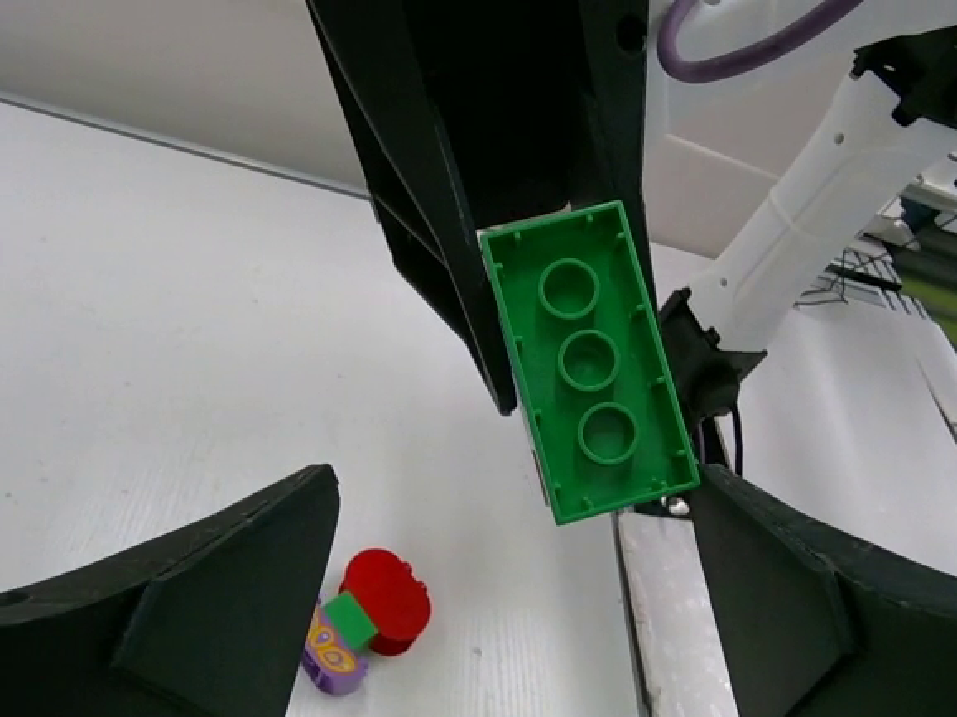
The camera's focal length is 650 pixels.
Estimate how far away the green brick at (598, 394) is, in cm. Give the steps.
Real size ≈ 6.3 cm
Endpoints: (550, 216), (628, 505)
Apparent size = √((628 - 550)² + (505 - 216)²) = 299 px
Depth = focal length × real size / apparent size = 650 × 6.3 / 299 = 13.7 cm
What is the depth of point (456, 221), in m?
0.151
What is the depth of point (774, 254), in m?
0.446
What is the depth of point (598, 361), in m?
0.137
